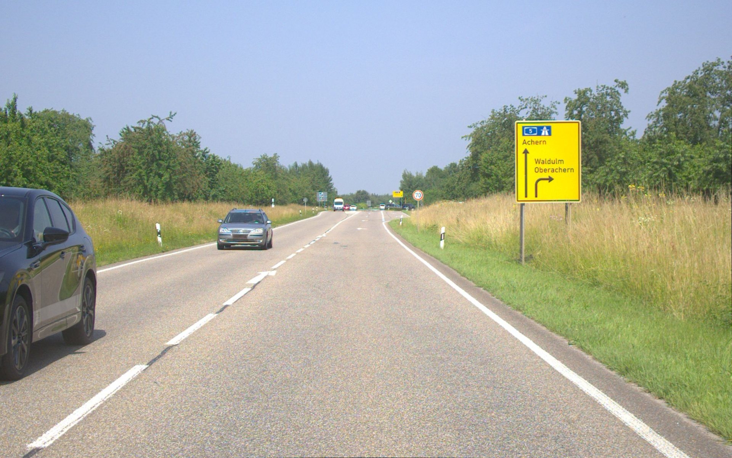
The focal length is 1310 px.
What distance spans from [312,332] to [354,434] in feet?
23.3

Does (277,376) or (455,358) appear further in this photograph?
(455,358)

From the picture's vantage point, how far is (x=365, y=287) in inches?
985

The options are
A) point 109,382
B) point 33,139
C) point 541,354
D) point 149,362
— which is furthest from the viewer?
point 33,139

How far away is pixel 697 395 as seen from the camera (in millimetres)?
9946

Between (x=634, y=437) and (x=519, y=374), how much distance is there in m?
3.21

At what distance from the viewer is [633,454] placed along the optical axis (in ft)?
27.0

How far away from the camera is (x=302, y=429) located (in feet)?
29.7

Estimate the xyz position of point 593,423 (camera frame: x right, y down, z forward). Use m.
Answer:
(1.65, 1.42, 9.40)

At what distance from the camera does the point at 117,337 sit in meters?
14.9

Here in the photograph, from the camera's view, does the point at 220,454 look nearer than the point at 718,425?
Yes

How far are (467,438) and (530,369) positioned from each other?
12.8 ft

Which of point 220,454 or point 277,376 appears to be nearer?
point 220,454

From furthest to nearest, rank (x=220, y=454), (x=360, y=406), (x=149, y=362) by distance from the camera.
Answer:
(x=149, y=362)
(x=360, y=406)
(x=220, y=454)

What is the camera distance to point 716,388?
10187 millimetres

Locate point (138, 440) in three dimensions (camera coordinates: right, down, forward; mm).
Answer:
(-1487, 1411, 8610)

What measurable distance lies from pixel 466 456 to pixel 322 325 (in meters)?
8.74

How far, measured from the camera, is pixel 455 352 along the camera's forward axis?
1390cm

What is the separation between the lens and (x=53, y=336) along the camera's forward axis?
1204cm

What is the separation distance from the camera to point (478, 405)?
1018 centimetres

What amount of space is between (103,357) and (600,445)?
6254mm

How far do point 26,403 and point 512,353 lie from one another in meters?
5.66

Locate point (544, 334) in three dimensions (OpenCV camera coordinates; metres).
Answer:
(2.21, 1.34, 15.94)
